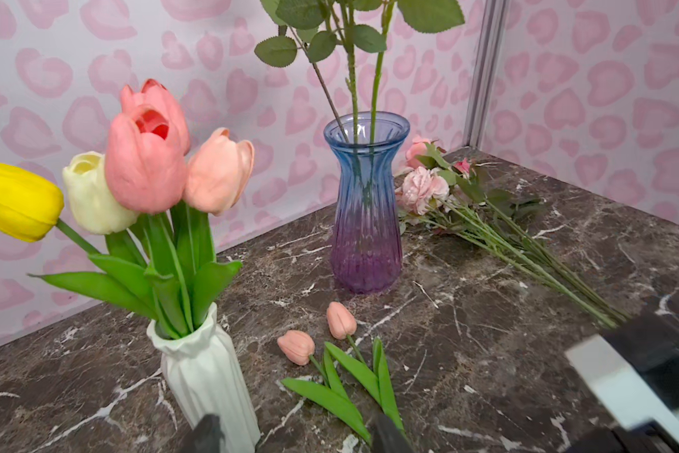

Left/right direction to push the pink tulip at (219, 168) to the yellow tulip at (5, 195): left.
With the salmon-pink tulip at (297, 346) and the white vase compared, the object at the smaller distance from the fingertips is the white vase.
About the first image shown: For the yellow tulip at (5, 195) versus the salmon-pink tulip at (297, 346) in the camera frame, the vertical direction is up.
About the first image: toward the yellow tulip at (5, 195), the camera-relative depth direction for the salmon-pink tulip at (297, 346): closer
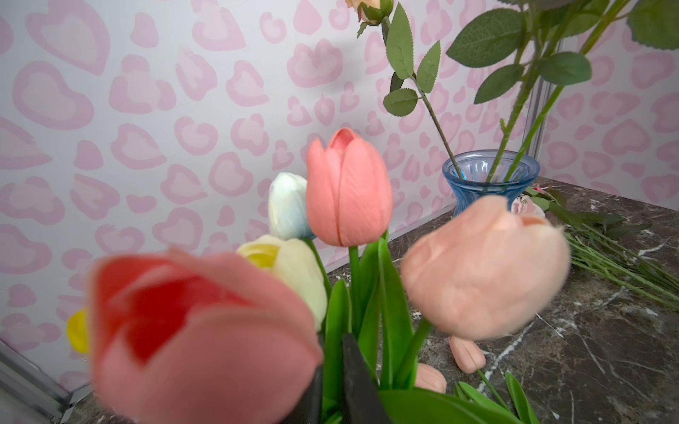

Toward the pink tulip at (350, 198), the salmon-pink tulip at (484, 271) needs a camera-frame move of 0.035 metres left, 0.020 metres up and 0.019 metres forward.
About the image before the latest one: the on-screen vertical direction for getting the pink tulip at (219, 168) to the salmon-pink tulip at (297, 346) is down
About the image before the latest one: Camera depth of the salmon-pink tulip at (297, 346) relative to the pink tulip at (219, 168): farther.
